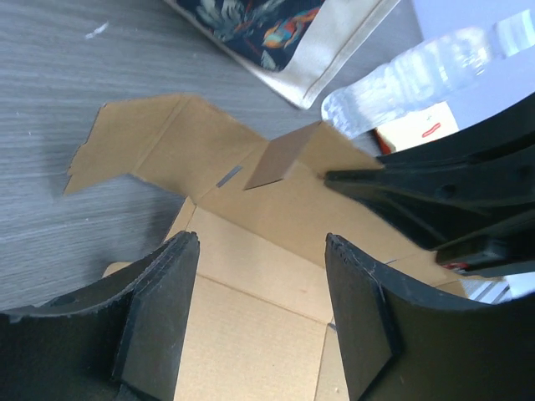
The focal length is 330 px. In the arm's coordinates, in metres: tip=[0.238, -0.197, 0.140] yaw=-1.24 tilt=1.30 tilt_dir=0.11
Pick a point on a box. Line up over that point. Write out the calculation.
Box: pixel (259, 206)
Going straight down, the gripper lands at: (158, 271)
Error right in the image: about 0.057 m
Error up in the image: about 0.050 m
Image right, in the arm's axes = (cos(yaw), sin(yaw)) = (cos(-1.24), sin(-1.24)) = (0.325, -0.946)
Image up, in the arm's axes = (-sin(yaw), cos(yaw)) = (0.946, 0.325)
Move = error right * image right + error up * image up = 0.057 * (0.325, -0.946) + 0.050 * (0.946, 0.325) = (0.066, -0.038) m
New position = tip + move = (0.238, -0.197) + (0.066, -0.038) = (0.304, -0.235) m
Distance to move = sqrt(0.066^2 + (-0.038)^2) = 0.076 m
Lined up already (within 0.02 m)? 0.076 >= 0.02, so no
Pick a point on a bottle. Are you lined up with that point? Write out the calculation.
Bottle: pixel (419, 79)
Going straight down, the gripper lands at: (158, 271)
Error right in the image: about 0.190 m
Error up in the image: about 0.188 m
Image right, in the arm's axes = (cos(yaw), sin(yaw)) = (cos(-1.24), sin(-1.24)) = (0.325, -0.946)
Image up, in the arm's axes = (-sin(yaw), cos(yaw)) = (0.946, 0.325)
Move = error right * image right + error up * image up = 0.190 * (0.325, -0.946) + 0.188 * (0.946, 0.325) = (0.240, -0.119) m
New position = tip + move = (0.238, -0.197) + (0.240, -0.119) = (0.478, -0.316) m
Distance to move = sqrt(0.240^2 + (-0.119)^2) = 0.268 m
Lined up (within 0.02 m)? 0.268 >= 0.02, so no
